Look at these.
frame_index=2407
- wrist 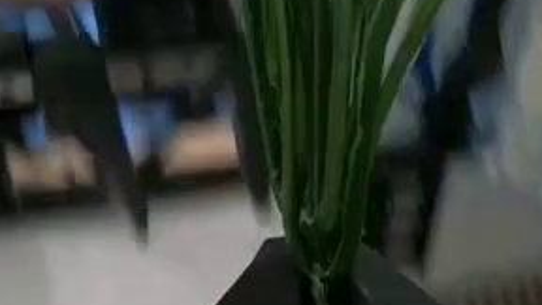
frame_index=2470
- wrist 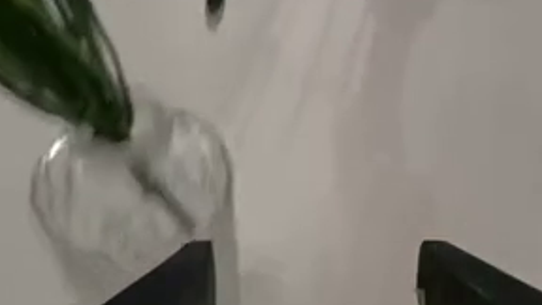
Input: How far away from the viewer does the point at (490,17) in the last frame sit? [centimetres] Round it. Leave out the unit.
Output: 41
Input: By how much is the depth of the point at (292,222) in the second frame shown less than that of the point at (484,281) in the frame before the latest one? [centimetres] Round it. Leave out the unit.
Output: 177
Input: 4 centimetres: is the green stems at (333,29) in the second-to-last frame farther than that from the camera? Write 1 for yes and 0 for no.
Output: 1
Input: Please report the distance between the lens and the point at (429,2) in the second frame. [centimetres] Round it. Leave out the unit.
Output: 42
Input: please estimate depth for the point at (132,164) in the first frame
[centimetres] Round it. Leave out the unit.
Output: 29
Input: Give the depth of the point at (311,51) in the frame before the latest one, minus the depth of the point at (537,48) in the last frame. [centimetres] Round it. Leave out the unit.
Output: -30
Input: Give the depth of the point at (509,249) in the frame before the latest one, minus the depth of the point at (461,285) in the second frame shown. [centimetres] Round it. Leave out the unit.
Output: 218
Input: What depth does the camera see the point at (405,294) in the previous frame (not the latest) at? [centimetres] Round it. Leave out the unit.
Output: 8
